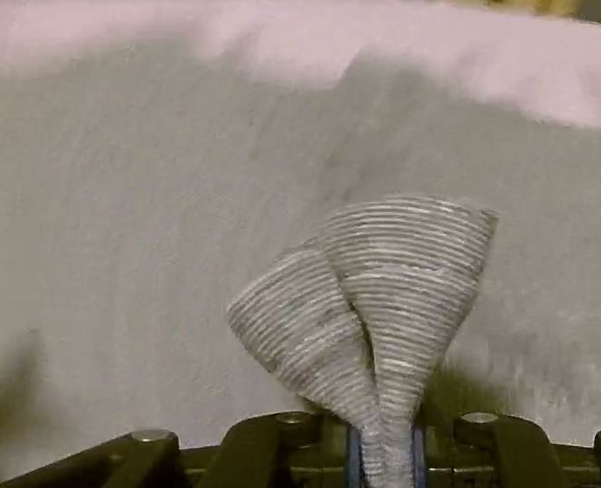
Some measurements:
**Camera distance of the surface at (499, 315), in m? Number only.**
0.246

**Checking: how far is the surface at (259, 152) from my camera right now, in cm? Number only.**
32.4

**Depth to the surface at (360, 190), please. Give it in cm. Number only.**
30.4

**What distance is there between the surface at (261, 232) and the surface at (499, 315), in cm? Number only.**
11.0

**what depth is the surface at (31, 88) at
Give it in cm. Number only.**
39.4

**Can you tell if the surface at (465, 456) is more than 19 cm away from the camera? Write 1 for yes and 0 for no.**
0

